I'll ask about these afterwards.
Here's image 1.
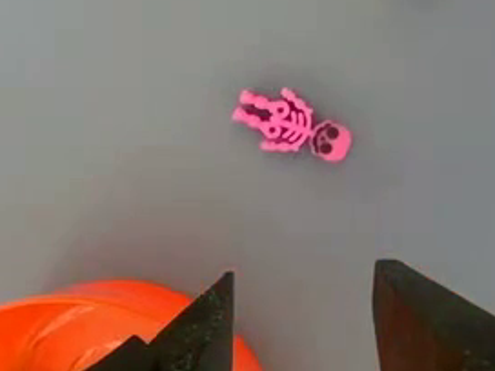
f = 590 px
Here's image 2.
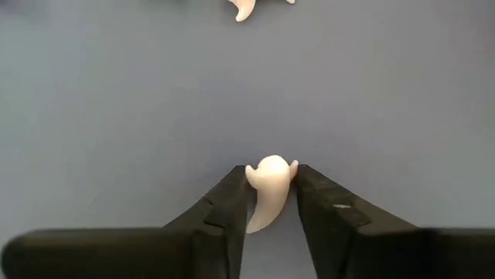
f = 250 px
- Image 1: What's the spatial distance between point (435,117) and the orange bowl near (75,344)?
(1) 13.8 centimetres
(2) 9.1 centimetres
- (1)
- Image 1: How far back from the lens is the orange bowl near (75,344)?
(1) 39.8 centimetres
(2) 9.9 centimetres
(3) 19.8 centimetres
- (3)
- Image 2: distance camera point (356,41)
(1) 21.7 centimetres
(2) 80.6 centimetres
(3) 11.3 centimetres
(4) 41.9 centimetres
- (3)
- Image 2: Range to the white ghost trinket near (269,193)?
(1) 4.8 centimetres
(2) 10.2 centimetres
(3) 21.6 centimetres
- (2)
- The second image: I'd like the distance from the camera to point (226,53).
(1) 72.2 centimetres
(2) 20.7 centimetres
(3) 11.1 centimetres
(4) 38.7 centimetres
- (3)
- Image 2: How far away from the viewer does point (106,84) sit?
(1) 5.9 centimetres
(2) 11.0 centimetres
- (2)
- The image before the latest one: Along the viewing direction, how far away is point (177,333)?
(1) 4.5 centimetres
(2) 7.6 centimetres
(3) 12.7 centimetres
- (2)
